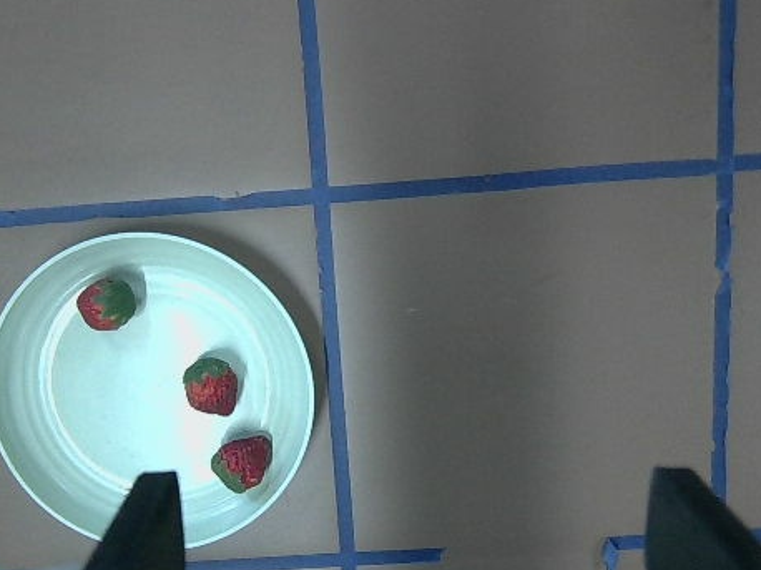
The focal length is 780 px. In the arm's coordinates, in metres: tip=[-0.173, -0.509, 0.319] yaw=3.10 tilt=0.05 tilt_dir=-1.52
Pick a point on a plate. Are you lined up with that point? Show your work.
Plate: pixel (63, 422)
Going straight down, the gripper lands at: (391, 287)
Error right in the image ≈ -0.205 m
Error up in the image ≈ -0.082 m
Image right, in the arm's axes = (cos(yaw), sin(yaw)) = (cos(3.10), sin(3.10)) = (-0.999, 0.042)
Image up, in the arm's axes = (-sin(yaw), cos(yaw)) = (-0.042, -0.999)
Move = error right · image right + error up · image up = -0.205 · (-0.999, 0.042) + (-0.082) · (-0.042, -0.999) = (0.208, 0.073) m
New position = tip + move = (-0.173, -0.509) + (0.208, 0.073) = (0.035, -0.436) m
Length of the move = √(0.208² + 0.073²) = 0.220 m
Lined up (within 0.02 m)? 0.220 ≥ 0.02, so no
